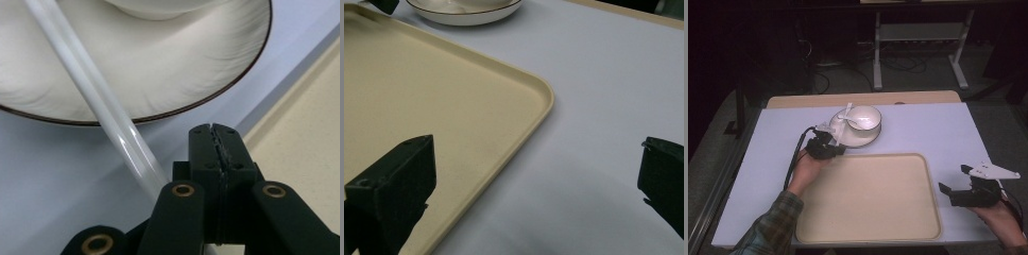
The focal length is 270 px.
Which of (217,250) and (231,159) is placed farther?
(217,250)

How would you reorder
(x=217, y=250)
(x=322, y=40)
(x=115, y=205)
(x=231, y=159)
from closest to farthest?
(x=231, y=159), (x=217, y=250), (x=115, y=205), (x=322, y=40)

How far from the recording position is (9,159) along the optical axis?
0.426 feet

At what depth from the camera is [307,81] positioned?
6.26 inches

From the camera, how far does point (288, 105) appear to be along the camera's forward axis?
150 millimetres

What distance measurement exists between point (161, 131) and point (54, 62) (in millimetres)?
67

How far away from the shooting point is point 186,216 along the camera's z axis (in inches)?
2.39

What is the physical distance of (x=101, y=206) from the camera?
0.409 ft

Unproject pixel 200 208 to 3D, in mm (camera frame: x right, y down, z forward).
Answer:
(7, 19, 64)

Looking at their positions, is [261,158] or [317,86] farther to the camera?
[317,86]

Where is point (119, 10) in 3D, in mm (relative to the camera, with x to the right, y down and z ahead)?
(-30, -71, 167)

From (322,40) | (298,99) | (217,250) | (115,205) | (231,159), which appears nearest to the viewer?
(231,159)

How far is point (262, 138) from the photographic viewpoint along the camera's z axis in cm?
14.3

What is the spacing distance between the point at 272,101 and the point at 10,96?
0.14 meters

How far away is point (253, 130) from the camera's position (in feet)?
0.44

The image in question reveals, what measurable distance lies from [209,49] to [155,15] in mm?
36

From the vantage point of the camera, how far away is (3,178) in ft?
0.41

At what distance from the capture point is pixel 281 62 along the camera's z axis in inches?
6.91

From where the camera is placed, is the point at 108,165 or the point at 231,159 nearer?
the point at 231,159

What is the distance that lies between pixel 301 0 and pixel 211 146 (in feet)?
0.61

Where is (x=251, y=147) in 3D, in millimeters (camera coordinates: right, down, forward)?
(43, 11, 139)

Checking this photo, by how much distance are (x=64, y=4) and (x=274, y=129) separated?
0.14 metres
